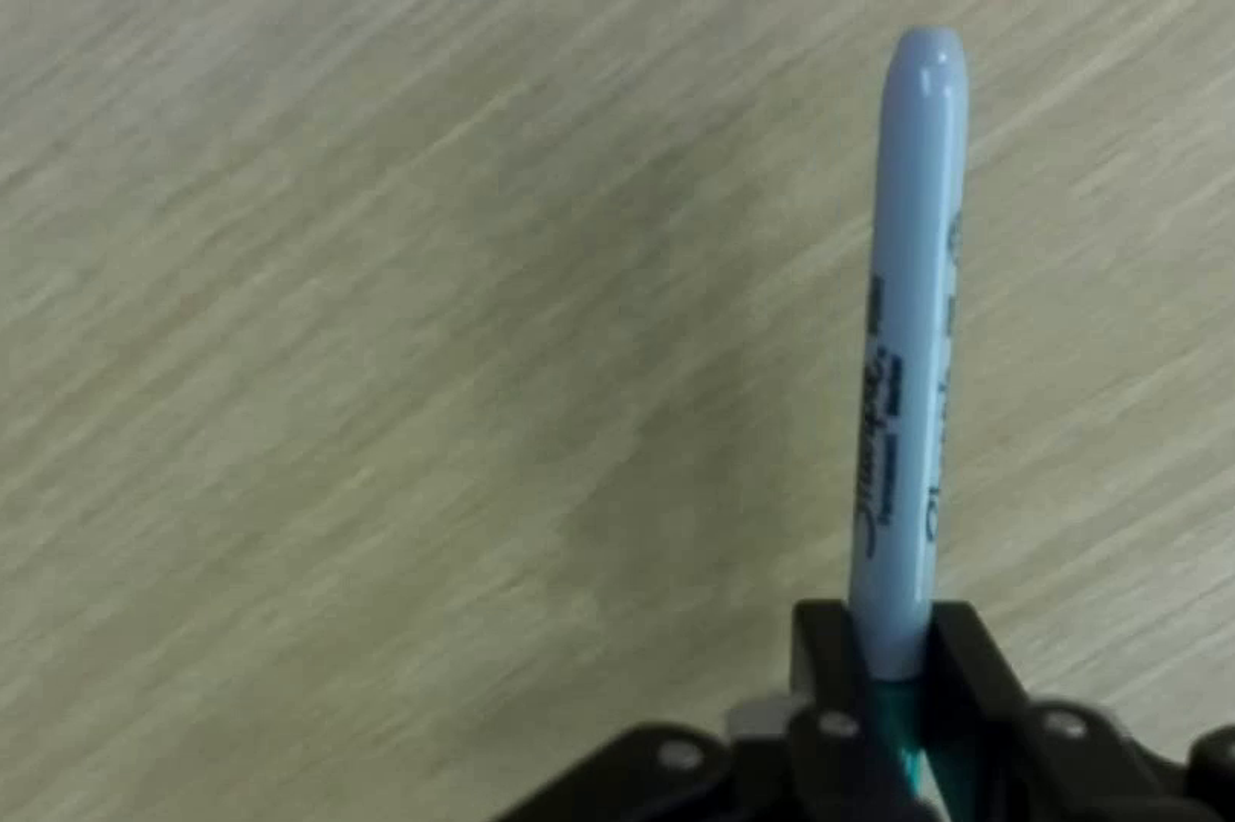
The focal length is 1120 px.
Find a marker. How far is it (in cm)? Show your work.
Pixel: (908, 338)
Edges: (861, 398), (945, 404)
Span in pixels = sqrt((945 - 861)^2 + (404 - 398)^2) = 84 px
Real span ≈ 1.1 cm
Depth = focal length * real span / span in pixels = 1120 * 1.1 / 84 = 14.7 cm
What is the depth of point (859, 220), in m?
0.164
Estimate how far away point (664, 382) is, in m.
0.169
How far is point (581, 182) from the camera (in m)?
0.159
